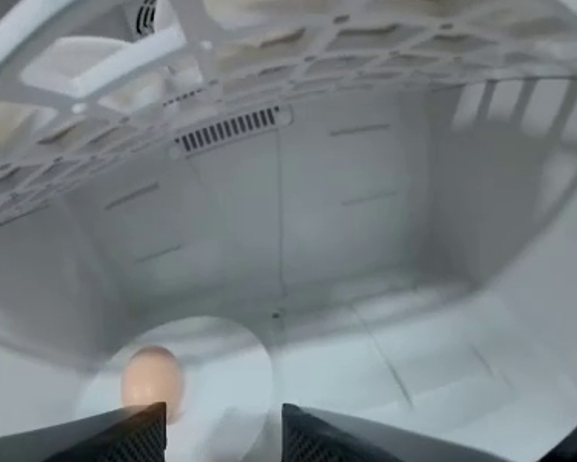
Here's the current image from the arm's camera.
| the fridge at pixel (x=346, y=233) z distance from camera | 23.0 centimeters |
| the point at (x=248, y=427) distance from viewpoint | 10.4 centimeters |
| distance between the plate at pixel (x=222, y=390) and the fridge at pixel (x=346, y=233) | 17.6 centimeters |
| distance from camera to the plate at pixel (x=222, y=390) | 13.0 centimeters |
| distance from camera to the point at (x=179, y=338) | 17.7 centimeters |
| the point at (x=185, y=297) camera range | 21.4 centimeters |
| camera range to the point at (x=308, y=204) | 21.6 centimeters |
| farther from viewpoint the point at (x=119, y=402) vs the point at (x=363, y=241) | The point at (x=363, y=241) |
